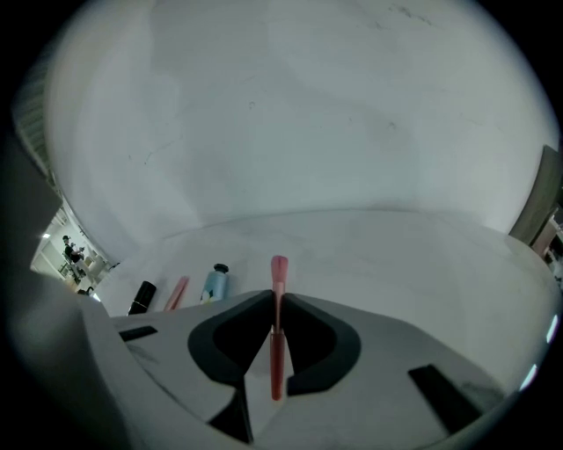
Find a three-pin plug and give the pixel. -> I can't spot any three-pin plug.
